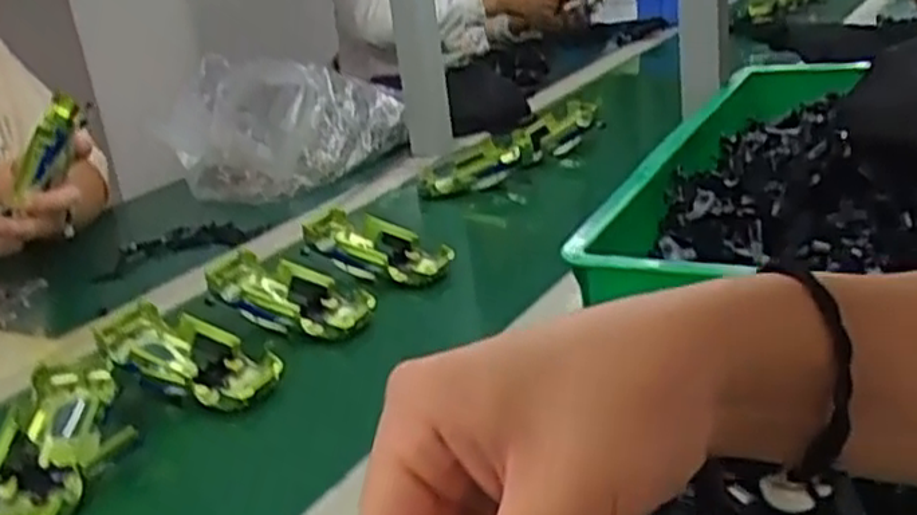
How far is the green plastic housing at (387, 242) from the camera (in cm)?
78.6
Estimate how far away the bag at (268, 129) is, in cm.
108.9
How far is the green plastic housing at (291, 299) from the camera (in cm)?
70.5
